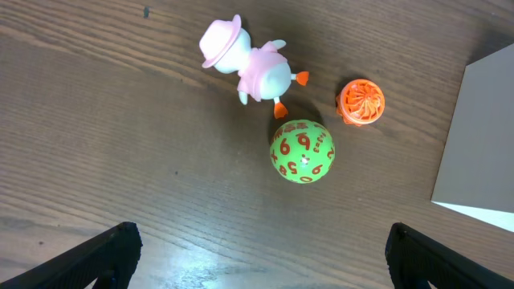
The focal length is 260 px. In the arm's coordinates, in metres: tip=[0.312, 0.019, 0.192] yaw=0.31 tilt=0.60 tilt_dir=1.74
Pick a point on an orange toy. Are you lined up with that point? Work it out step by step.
Orange toy: at (361, 102)
Spot straight below the gripper: (241, 199)
Offset right in the image ≈ 0.132 m
Offset up in the image ≈ 0.111 m
Image right, in the arm's axes = (cos(yaw), sin(yaw)) = (cos(0.31), sin(0.31)) = (0.952, 0.305)
Image up, in the arm's axes = (-sin(yaw), cos(yaw)) = (-0.305, 0.952)
Move = offset right × image right + offset up × image up = 0.132 × (0.952, 0.305) + 0.111 × (-0.305, 0.952) = (0.092, 0.146) m
Target = tip + move = (0.312, 0.019) + (0.092, 0.146) = (0.404, 0.165) m
Length of the move = √(0.092² + 0.146²) = 0.173 m
Lined up (within 0.02 m)? 0.173 ≥ 0.02, so no
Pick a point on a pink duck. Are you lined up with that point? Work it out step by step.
Pink duck: at (253, 64)
Spot straight below the gripper: (241, 199)
Offset right in the image ≈ 0.009 m
Offset up in the image ≈ 0.144 m
Image right, in the arm's axes = (cos(yaw), sin(yaw)) = (cos(0.31), sin(0.31)) = (0.952, 0.305)
Image up, in the arm's axes = (-sin(yaw), cos(yaw)) = (-0.305, 0.952)
Move = offset right × image right + offset up × image up = 0.009 × (0.952, 0.305) + 0.144 × (-0.305, 0.952) = (-0.035, 0.140) m
Target = tip + move = (0.312, 0.019) + (-0.035, 0.140) = (0.277, 0.159) m
Length of the move = √((-0.035)² + 0.140²) = 0.144 m
Lined up (within 0.02 m)? 0.144 ≥ 0.02, so no
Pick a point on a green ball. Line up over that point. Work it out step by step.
Green ball: at (303, 151)
Spot straight below the gripper: (241, 199)
Offset right in the image ≈ 0.054 m
Offset up in the image ≈ 0.049 m
Image right, in the arm's axes = (cos(yaw), sin(yaw)) = (cos(0.31), sin(0.31)) = (0.952, 0.305)
Image up, in the arm's axes = (-sin(yaw), cos(yaw)) = (-0.305, 0.952)
Move = offset right × image right + offset up × image up = 0.054 × (0.952, 0.305) + 0.049 × (-0.305, 0.952) = (0.036, 0.063) m
Target = tip + move = (0.312, 0.019) + (0.036, 0.063) = (0.348, 0.082) m
Length of the move = √(0.036² + 0.063²) = 0.073 m
Lined up before moving (within 0.02 m)? 0.073 ≥ 0.02, so no
